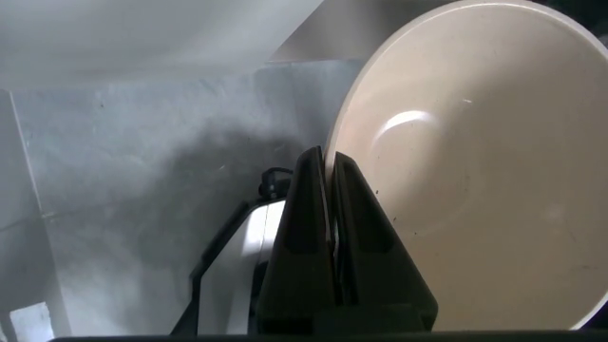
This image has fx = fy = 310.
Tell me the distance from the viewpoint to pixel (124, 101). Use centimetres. 63.0 cm
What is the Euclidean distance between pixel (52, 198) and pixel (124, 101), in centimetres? 23.5 cm
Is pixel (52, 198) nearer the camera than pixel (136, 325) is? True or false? true
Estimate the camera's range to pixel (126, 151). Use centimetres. 64.2 cm
